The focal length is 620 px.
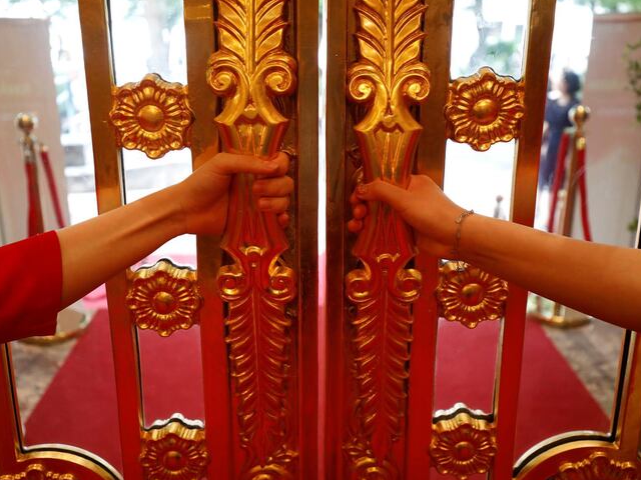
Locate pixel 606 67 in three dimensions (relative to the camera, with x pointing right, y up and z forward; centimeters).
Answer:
(141, 85, 312)

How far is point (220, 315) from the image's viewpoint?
0.94 m

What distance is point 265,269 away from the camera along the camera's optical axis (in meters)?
0.90

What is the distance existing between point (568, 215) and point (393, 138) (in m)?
2.05

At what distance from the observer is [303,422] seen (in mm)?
1002

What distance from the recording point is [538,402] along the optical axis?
3.77ft

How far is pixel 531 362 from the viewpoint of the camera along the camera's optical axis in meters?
1.33

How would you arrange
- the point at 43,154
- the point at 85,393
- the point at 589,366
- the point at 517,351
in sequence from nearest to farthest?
the point at 517,351 → the point at 85,393 → the point at 589,366 → the point at 43,154

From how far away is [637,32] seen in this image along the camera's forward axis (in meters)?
3.04

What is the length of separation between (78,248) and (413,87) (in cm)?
49

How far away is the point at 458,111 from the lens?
86cm

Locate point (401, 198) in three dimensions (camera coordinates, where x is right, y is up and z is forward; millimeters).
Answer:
(109, 57, 852)

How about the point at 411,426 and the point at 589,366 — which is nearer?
the point at 411,426

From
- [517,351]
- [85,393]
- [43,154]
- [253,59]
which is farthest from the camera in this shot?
[43,154]

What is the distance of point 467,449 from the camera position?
3.34 feet

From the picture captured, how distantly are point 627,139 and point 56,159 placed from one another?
289 cm

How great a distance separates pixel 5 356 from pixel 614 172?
10.5 feet

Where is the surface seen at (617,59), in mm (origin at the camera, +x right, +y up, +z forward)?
(1448, 882, 3094)

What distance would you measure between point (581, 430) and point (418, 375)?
0.34 metres

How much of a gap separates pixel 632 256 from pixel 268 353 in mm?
521

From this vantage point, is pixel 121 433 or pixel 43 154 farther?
pixel 43 154

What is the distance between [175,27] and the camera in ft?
2.75

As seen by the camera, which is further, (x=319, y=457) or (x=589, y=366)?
(x=589, y=366)
